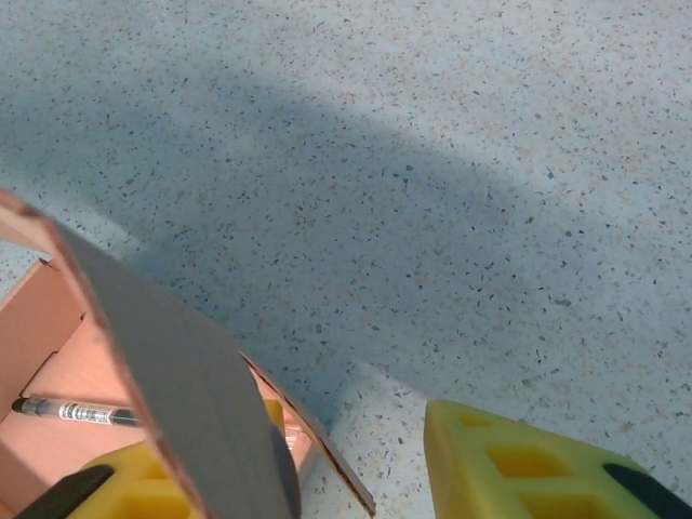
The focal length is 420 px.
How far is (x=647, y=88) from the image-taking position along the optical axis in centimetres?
25.1

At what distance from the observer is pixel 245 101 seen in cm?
27.7

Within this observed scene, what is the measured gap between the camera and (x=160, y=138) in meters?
0.27

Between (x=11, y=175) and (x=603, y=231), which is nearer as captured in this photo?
(x=603, y=231)

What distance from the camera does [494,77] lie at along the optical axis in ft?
0.87

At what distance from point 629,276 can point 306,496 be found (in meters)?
0.19

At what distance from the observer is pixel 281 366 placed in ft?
0.68

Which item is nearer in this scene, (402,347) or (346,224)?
(402,347)

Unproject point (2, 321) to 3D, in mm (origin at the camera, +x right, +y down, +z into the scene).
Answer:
(-150, 25, 182)

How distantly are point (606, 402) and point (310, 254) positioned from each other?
15.6 centimetres

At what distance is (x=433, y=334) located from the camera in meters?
0.21

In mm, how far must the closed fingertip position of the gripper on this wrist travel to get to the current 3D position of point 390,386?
109

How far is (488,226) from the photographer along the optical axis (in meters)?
0.23

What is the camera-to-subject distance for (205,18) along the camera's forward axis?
1.029ft

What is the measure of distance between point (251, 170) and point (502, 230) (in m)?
0.15

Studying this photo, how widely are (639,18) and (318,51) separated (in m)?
0.21

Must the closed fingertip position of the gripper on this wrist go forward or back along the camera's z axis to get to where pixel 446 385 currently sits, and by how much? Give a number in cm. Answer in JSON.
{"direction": "forward", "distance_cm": 10.3}

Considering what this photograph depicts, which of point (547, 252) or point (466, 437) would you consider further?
point (547, 252)

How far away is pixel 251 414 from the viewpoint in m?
0.07

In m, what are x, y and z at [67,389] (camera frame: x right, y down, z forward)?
(-0.137, 0.062, 0.206)

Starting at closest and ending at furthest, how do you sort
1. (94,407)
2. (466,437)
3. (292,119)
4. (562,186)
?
(466,437) → (94,407) → (562,186) → (292,119)

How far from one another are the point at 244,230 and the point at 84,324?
95mm

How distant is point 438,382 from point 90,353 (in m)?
0.17

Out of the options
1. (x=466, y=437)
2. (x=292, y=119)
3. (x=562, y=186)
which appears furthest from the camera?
(x=292, y=119)

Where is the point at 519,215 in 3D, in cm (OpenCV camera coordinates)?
(9.2, -2.6, 22.6)

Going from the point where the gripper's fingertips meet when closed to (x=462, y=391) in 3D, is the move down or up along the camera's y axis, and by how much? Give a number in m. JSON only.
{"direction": "down", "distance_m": 0.024}

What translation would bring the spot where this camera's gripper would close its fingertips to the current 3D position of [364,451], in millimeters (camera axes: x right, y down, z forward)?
(6, 49, 95)
